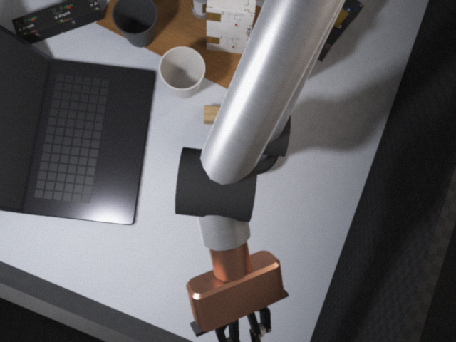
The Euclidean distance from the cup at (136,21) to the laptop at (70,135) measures 28.8 cm.
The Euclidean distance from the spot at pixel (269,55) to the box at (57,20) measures 69.2 cm.
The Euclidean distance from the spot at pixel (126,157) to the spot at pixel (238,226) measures 46.3 cm.
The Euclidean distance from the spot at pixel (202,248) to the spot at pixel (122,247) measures 16.2 cm.
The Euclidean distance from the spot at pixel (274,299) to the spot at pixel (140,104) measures 52.7 cm.
